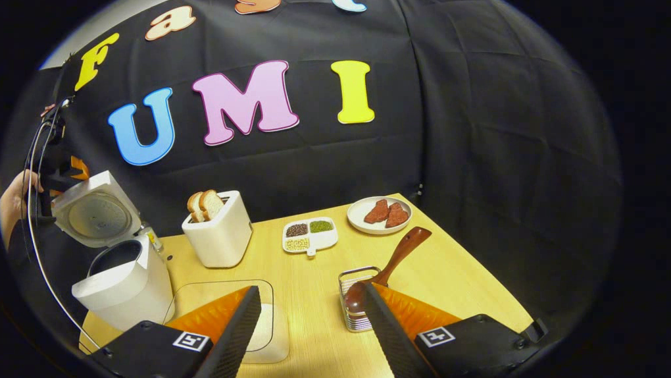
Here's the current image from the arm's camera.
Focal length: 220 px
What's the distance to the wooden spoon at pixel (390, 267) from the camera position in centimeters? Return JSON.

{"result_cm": 29.2}

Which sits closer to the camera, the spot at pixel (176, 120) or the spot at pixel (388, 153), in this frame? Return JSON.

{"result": "spot at pixel (176, 120)"}

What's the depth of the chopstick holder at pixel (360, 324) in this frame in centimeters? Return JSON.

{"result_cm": 27.4}

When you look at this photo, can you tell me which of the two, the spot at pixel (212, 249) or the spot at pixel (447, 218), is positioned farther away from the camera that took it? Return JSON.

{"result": "spot at pixel (447, 218)"}

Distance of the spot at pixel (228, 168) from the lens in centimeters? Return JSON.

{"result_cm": 69.4}

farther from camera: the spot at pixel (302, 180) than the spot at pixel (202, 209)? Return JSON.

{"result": true}

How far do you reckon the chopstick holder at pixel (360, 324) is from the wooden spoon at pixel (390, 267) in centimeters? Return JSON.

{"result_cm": 12.4}

